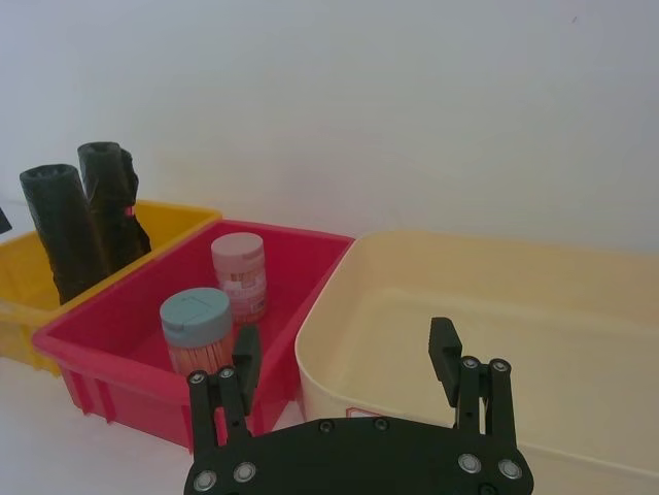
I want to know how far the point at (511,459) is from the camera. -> About 103 millimetres.
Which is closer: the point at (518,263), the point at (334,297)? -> The point at (334,297).
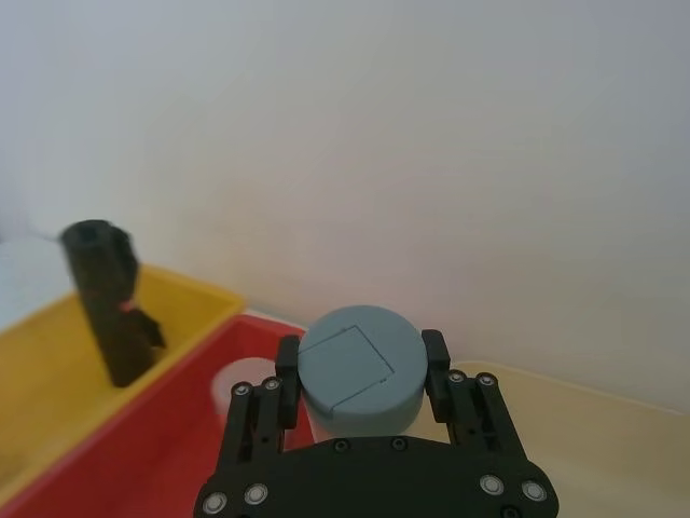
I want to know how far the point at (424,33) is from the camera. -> About 298 millimetres.
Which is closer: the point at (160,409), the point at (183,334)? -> The point at (160,409).
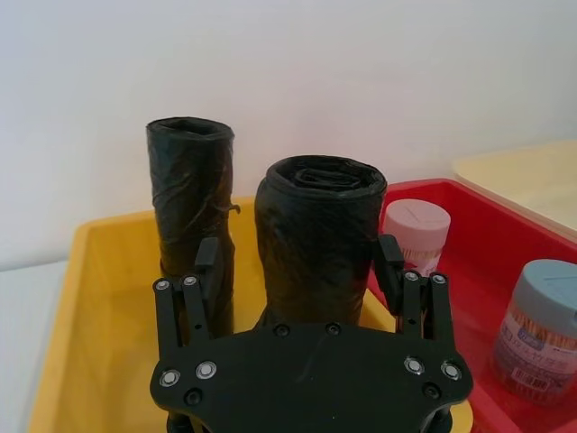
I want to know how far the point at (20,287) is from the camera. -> About 311 millimetres.
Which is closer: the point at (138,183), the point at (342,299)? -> The point at (342,299).
